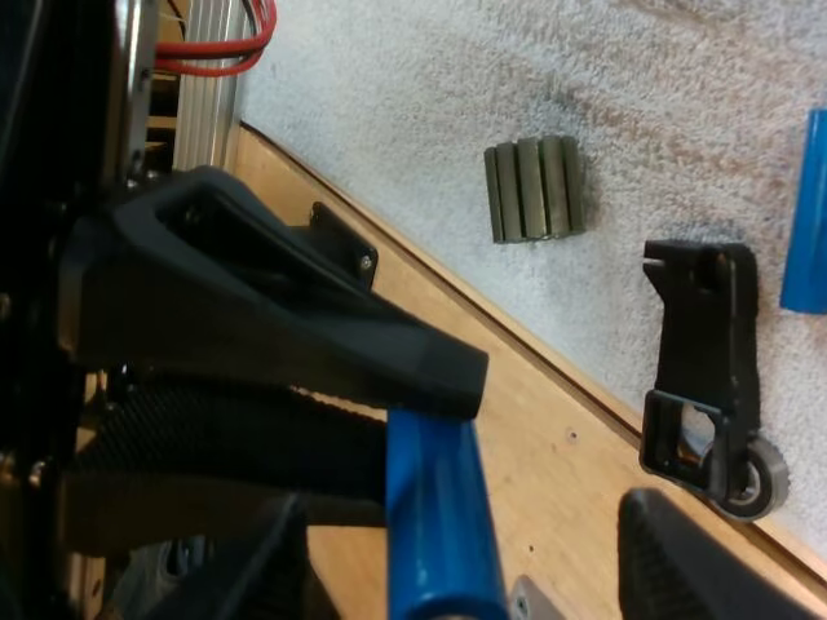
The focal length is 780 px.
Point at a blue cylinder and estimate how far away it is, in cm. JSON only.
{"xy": [443, 556], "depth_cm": 11.6}
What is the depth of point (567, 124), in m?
0.347
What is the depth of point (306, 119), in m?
0.527
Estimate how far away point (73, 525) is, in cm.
15.6
